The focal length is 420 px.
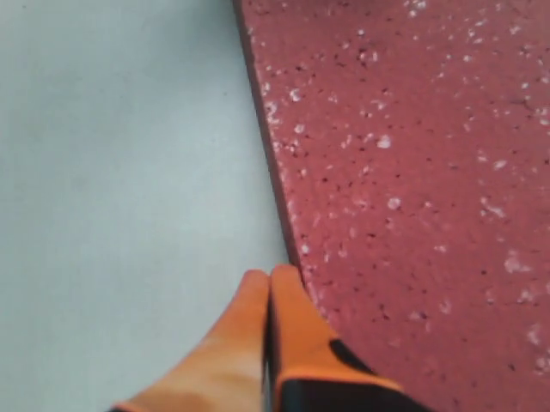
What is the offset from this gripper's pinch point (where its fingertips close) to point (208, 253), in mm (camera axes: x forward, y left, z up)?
(49, 26, 6)

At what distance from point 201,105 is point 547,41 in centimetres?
14.4

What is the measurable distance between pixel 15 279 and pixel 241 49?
13.3cm

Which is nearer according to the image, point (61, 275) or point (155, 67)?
point (61, 275)

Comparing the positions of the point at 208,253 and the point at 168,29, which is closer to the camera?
the point at 208,253

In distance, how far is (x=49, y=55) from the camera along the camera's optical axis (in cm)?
19.1

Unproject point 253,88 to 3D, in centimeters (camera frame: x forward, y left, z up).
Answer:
(18.2, 0.9, 4.3)

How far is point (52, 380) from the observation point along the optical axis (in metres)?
0.157

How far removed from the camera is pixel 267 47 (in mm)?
172

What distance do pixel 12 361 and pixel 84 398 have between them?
0.102 feet

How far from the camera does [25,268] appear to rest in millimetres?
167

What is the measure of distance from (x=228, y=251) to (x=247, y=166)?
0.119 ft

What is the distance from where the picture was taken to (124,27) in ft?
0.638

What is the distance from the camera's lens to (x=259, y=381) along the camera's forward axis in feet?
0.218

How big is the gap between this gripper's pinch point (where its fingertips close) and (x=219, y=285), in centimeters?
5.0

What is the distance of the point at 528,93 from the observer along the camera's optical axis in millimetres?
165

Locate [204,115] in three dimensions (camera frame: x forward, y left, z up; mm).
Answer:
(184, 31, 32)

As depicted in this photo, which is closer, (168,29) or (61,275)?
(61,275)

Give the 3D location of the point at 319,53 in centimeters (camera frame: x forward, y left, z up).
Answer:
(17.1, -1.8, 5.4)

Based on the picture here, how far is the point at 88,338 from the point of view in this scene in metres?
0.160

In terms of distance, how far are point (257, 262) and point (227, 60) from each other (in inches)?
3.57

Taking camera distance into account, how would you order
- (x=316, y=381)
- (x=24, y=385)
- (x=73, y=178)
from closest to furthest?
(x=316, y=381) < (x=24, y=385) < (x=73, y=178)

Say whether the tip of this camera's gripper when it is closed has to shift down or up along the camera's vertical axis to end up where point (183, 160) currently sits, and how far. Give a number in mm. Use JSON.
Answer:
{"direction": "up", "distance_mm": 44}

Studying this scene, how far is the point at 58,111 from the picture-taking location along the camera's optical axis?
18.5 centimetres

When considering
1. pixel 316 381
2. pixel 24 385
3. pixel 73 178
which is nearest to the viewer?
pixel 316 381

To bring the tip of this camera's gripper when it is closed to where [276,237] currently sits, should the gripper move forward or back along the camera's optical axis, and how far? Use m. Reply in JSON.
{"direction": "forward", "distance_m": 0.050}

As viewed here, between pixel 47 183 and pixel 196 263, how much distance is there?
0.071 m
